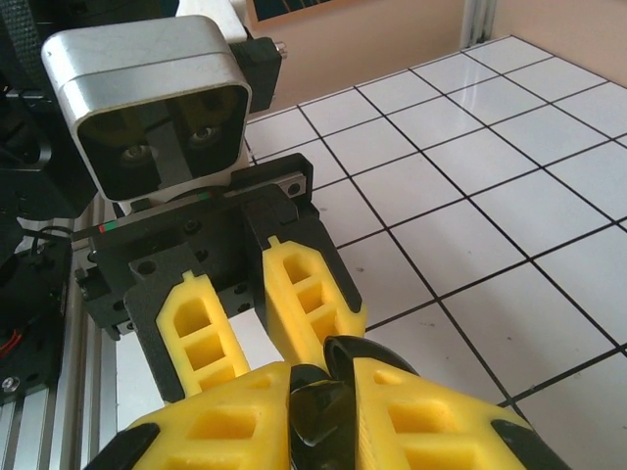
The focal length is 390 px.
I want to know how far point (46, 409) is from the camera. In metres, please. 0.340 m
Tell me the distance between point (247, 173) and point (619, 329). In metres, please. 0.332 m
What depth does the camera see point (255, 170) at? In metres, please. 0.157 m
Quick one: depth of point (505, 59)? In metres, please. 0.620 m
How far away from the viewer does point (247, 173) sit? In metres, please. 0.155 m
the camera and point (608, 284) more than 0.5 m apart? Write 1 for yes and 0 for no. 0
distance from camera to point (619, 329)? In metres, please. 0.311 m
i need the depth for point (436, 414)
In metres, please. 0.070 m
